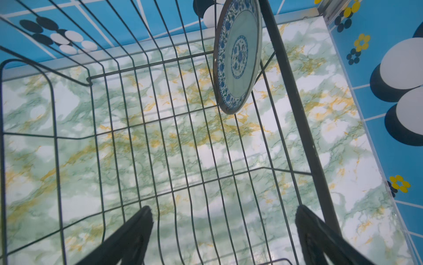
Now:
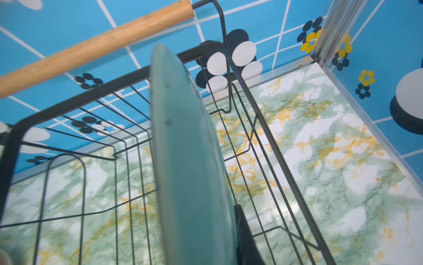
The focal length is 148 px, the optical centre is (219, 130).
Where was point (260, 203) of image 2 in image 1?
[247, 142]
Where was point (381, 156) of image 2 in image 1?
[353, 115]
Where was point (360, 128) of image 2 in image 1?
[343, 89]
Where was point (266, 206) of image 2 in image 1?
[252, 145]
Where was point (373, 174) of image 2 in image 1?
[343, 128]
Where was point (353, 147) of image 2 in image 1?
[334, 105]
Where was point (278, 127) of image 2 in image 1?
[274, 76]
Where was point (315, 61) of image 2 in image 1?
[321, 15]
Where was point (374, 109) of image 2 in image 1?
[356, 75]
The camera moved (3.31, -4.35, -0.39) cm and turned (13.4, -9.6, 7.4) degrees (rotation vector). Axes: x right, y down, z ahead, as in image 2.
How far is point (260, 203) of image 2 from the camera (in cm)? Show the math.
Match in image 1: (247, 142)
Lens distortion: small, but non-square pixels can throw off triangulation
Estimated depth ≈ 25.6 cm
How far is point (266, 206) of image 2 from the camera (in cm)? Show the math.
Match in image 1: (252, 145)
Lens distortion: small, but non-square pixels can throw off triangulation
Estimated depth ≈ 25.4 cm
